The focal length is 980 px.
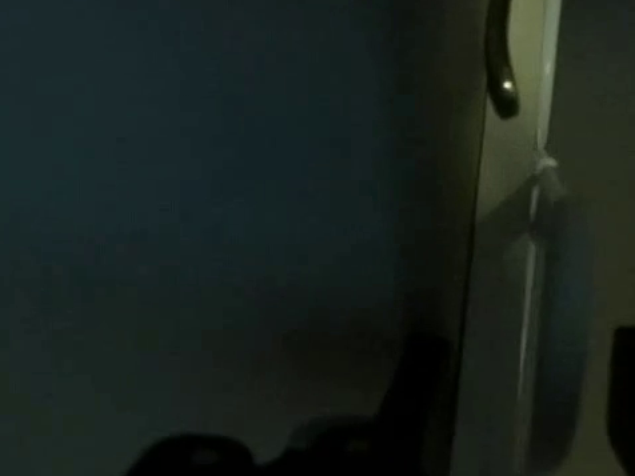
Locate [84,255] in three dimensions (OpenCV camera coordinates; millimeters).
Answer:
(-31, 2, 134)

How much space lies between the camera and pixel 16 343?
156 millimetres

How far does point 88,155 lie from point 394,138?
35mm

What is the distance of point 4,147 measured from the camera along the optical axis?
11.5cm

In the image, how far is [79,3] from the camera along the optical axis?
0.095 m

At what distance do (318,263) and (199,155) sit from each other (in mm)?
27

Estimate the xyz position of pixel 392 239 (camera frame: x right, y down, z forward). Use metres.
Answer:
(0.010, 0.000, 0.129)

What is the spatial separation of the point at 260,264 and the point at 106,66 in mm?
41

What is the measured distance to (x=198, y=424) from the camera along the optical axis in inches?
6.97

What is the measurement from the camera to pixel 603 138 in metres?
0.706

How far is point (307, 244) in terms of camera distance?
0.422 feet

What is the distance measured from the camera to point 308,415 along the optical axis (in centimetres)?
17.2

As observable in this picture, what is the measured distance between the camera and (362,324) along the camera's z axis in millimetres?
147

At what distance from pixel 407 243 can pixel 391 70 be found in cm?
3.5

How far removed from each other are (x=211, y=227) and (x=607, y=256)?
0.575 m

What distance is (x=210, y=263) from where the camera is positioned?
13.3cm

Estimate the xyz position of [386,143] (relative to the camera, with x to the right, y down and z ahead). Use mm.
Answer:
(8, -11, 112)
